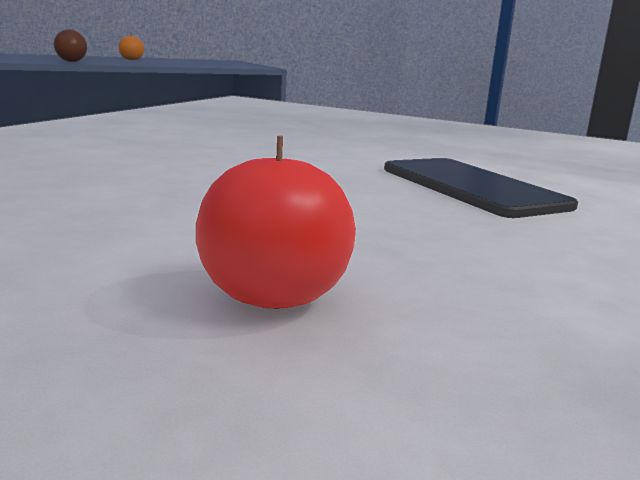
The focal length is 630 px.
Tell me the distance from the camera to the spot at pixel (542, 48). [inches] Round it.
135

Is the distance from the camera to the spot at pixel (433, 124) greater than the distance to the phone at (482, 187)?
yes

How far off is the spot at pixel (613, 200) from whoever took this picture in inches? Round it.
20

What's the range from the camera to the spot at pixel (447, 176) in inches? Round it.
20

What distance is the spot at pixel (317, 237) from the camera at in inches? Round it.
9

